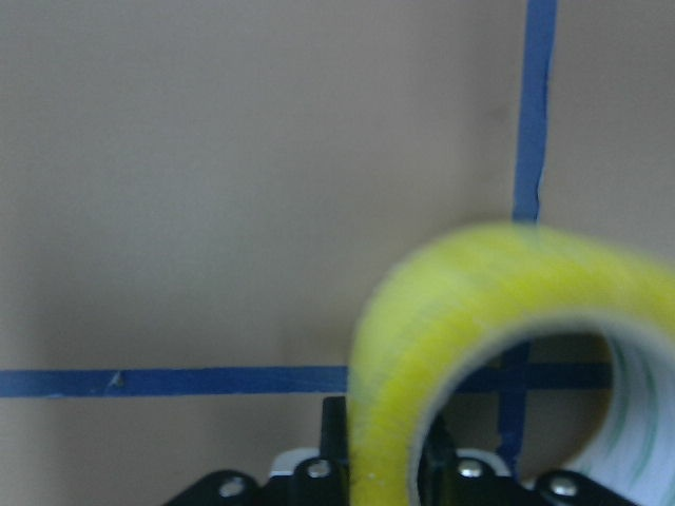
The camera is separated from the spot at pixel (476, 229) by 16.9cm.
Taking depth into account, the spot at pixel (492, 487) and the spot at pixel (404, 177) are 9.8cm apart.
Comparing how far the spot at pixel (324, 232) and the spot at pixel (492, 487) are from the camera, the nearer is the spot at pixel (492, 487).
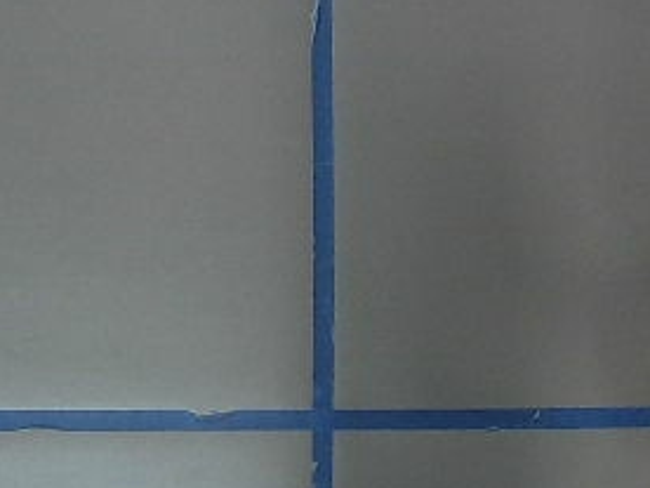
The camera is separated from the spot at pixel (64, 123) by 52.2cm.
Taking depth into account, the spot at pixel (644, 456) and the spot at pixel (380, 177) are 18.3cm apart.
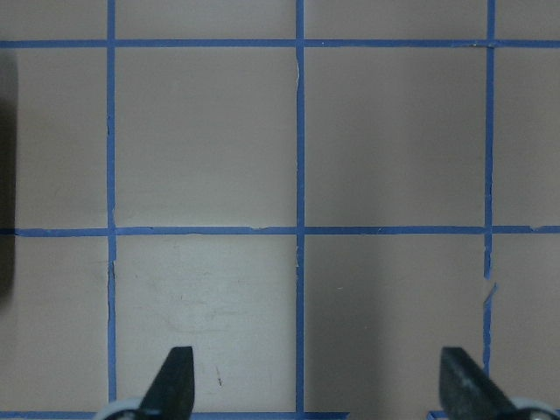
The camera is separated from the spot at pixel (20, 115) by 51.5cm.
Taking depth into account, the spot at pixel (151, 290) and the spot at pixel (546, 397) are 53.1cm apart.
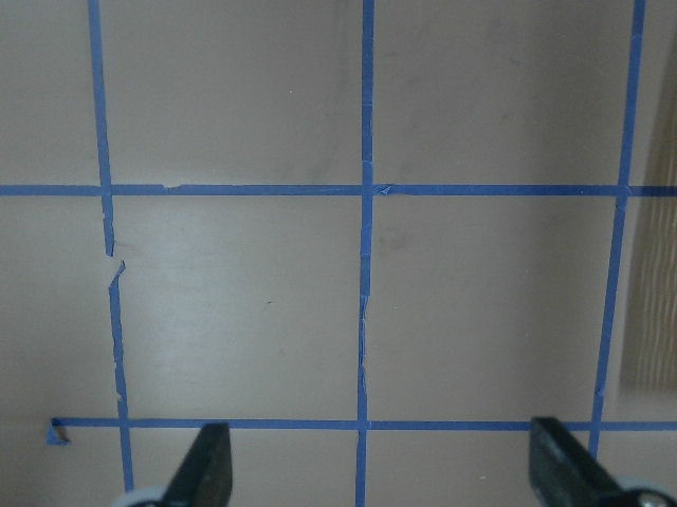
The camera is separated from the spot at pixel (162, 155) by 45.7cm.
Taking depth into account, the spot at pixel (341, 431) and the spot at pixel (650, 194) are 37.8cm apart.
